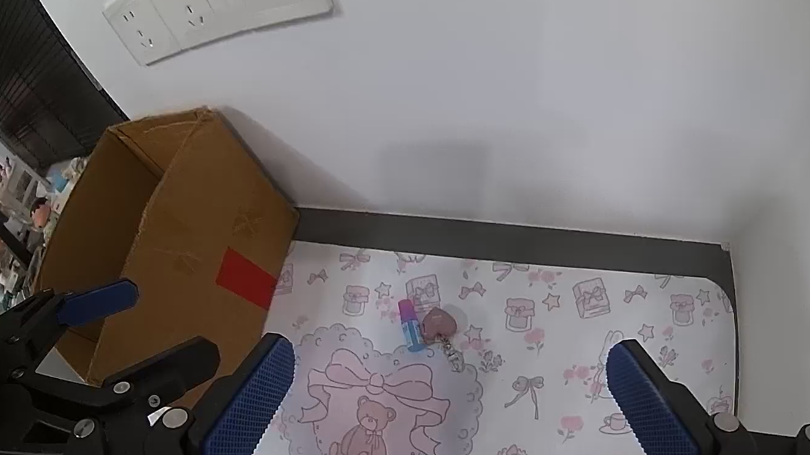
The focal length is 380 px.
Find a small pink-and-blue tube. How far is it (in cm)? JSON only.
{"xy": [411, 324], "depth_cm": 37.8}
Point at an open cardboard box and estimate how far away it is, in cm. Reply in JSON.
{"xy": [167, 236], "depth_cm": 27.5}
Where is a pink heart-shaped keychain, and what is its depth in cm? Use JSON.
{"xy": [440, 324], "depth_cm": 38.4}
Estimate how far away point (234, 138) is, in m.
0.352
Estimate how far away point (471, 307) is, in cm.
39.1
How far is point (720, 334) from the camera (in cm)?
32.1
